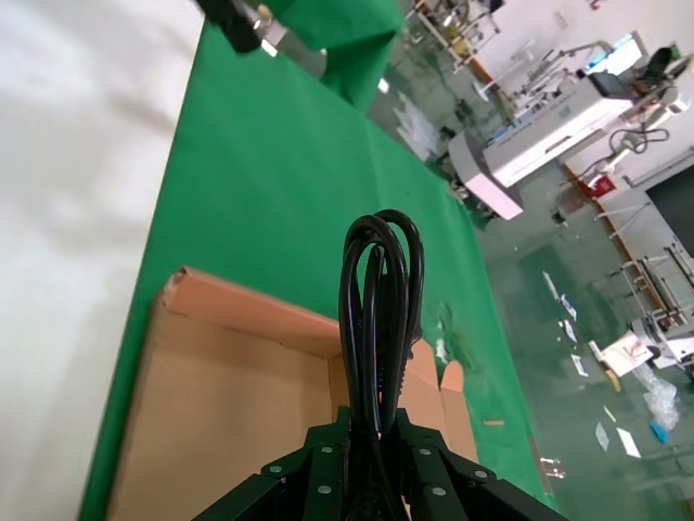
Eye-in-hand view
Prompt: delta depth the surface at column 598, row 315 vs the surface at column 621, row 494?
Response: The gap is 151 centimeters.

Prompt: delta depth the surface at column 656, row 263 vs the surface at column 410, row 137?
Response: The gap is 218 centimeters.

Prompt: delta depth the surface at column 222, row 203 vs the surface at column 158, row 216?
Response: The gap is 6 centimeters.

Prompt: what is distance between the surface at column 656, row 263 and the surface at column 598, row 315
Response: Somewhere around 187 centimeters.

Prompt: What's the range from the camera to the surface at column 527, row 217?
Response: Roughly 424 centimeters.

